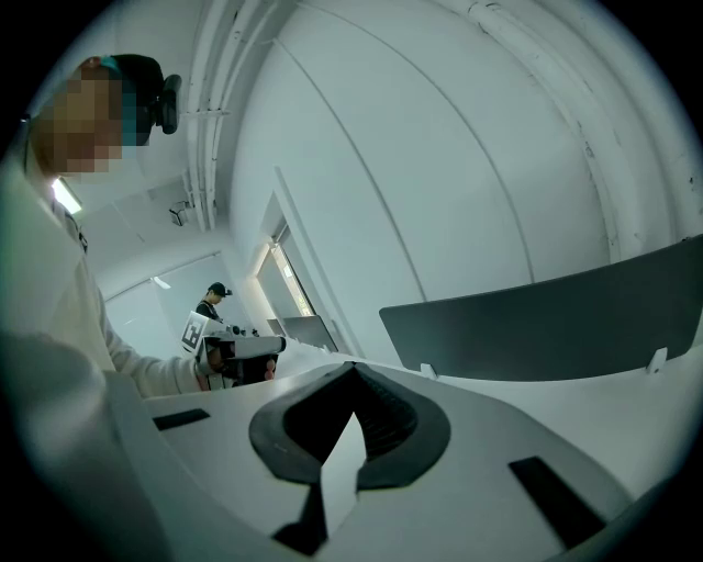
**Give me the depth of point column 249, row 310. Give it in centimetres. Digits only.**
233.3

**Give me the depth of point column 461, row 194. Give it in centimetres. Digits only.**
32.7

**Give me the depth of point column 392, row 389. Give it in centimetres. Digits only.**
7.3

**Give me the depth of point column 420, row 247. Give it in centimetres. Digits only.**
45.4

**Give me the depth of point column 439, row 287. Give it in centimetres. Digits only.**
45.5

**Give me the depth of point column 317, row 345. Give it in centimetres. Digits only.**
102.9

